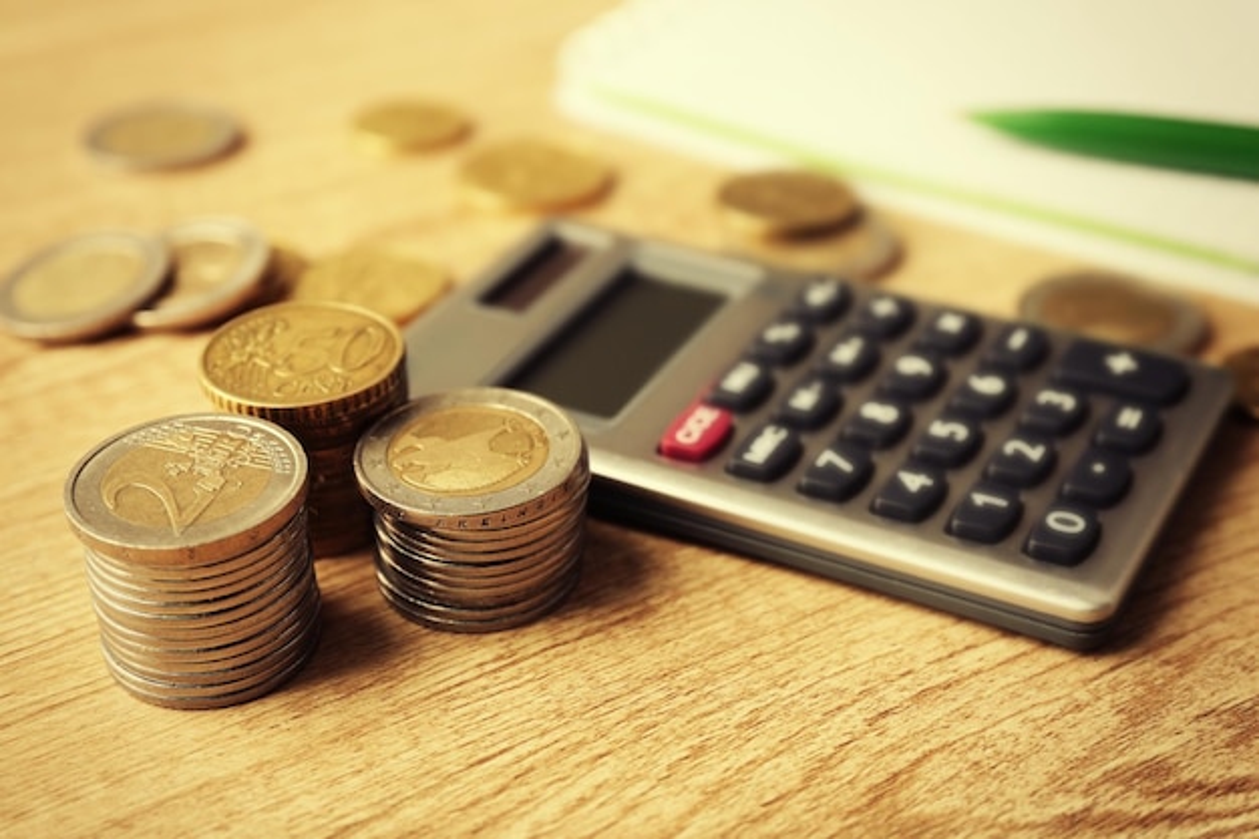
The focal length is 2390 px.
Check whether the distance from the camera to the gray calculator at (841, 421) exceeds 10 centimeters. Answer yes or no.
Yes.
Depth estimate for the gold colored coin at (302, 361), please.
28.5 centimeters.
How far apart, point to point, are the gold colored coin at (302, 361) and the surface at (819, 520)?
6.4 centimeters.
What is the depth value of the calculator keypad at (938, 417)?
29.6 centimeters.
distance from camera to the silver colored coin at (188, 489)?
26.0 centimeters.
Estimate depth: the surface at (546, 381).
31.0 centimeters.
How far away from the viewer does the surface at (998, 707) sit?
26.7 centimeters.
